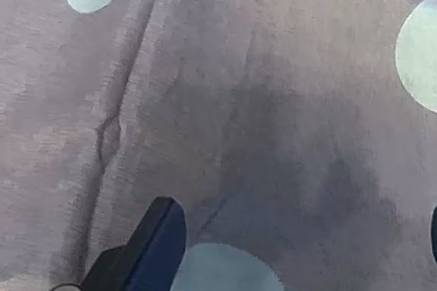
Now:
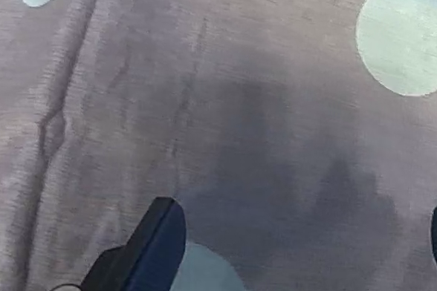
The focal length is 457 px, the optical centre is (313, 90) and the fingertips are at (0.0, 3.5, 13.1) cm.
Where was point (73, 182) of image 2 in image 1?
[128, 188]
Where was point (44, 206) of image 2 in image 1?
[100, 210]
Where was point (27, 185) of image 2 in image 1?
[85, 189]
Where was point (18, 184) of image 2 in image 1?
[76, 188]
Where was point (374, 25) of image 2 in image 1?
[413, 45]
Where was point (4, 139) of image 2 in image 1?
[58, 143]
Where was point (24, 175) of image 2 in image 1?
[82, 180]
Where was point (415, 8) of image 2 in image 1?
out of view
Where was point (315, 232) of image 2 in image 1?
[354, 242]
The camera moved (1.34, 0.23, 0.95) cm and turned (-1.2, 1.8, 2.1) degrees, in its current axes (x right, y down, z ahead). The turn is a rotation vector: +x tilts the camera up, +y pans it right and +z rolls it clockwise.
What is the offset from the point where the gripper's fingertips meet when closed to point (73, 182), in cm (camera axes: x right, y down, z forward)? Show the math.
In image 1: (128, 188)
Lens distortion: too large to triangulate
Depth ~ 14.2 cm
Right of the camera ~ -8.4 cm
Down from the camera ~ 3.2 cm
From the fingertips = (right, down, depth) - fingertips = (-8.4, 3.2, 14.2) - (0.0, 3.5, 13.1) = (-8.4, -0.3, 1.1) cm
Between the fingers? no
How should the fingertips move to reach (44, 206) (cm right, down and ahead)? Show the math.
In image 1: (100, 210)
Lens distortion: too large to triangulate
Depth ~ 13.0 cm
Right of the camera ~ -9.0 cm
Down from the camera ~ 3.9 cm
From the fingertips = (right, down, depth) - fingertips = (-9.0, 3.9, 13.0) - (0.0, 3.5, 13.1) = (-9.0, 0.4, -0.1) cm
Between the fingers? no
